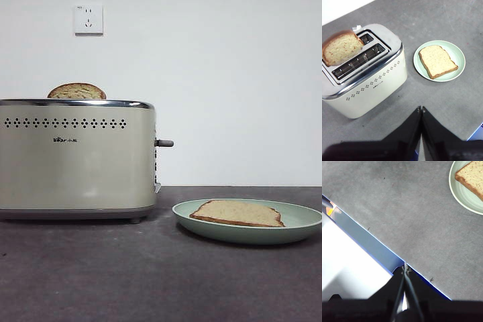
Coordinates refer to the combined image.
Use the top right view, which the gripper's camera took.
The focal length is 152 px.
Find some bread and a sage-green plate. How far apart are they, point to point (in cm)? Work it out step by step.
Bread: pixel (437, 60), depth ≈ 59.5 cm
Sage-green plate: pixel (457, 53), depth ≈ 63.7 cm
Gap across the image ≈ 9.4 cm
Depth gap = 63.7 - 59.5 = 4.2 cm
Distance = √(gap across the image² + depth gap²) = √(9.4² + 4.2²) = 10.3 cm
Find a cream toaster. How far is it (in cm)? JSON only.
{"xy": [368, 83], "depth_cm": 39.4}
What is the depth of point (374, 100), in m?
0.477
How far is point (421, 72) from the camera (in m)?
0.585
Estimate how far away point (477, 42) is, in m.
0.673
